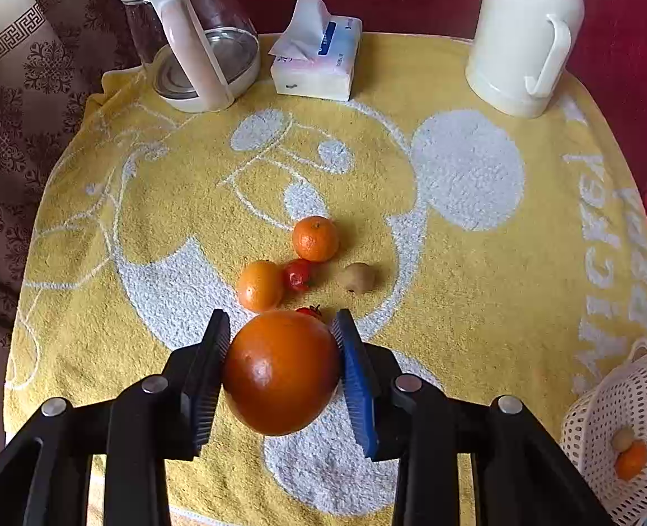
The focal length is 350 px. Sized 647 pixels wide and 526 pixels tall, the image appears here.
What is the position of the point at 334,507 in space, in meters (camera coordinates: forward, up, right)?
(0.227, -0.197, 0.016)

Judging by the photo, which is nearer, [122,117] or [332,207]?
[332,207]

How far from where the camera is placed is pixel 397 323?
0.938 ft

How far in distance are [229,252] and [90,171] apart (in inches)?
9.45

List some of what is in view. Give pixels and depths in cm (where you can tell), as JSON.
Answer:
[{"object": "large orange", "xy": [282, 370], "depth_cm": 9.5}, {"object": "kiwi", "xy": [356, 278], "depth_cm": 27.9}, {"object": "towel", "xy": [477, 292], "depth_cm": 28.9}, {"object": "red fruit", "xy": [298, 274], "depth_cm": 28.3}, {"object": "white perforated basket", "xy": [629, 426]}, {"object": "tissue pack", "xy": [318, 53], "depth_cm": 34.3}]

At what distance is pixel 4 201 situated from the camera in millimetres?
396

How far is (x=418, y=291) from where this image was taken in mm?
294

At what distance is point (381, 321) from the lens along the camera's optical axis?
0.944 feet

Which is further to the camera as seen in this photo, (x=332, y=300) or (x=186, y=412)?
(x=332, y=300)

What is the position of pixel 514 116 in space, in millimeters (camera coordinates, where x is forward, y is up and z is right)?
(358, 176, 248)

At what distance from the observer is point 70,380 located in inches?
10.44

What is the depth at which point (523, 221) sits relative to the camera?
1.017 feet

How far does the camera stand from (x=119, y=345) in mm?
287

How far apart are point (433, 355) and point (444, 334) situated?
0.065ft

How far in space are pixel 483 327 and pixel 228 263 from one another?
0.241 metres

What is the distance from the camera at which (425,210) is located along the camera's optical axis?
0.321m

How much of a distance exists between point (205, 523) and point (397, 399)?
26.5 cm

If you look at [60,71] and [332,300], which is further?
[60,71]
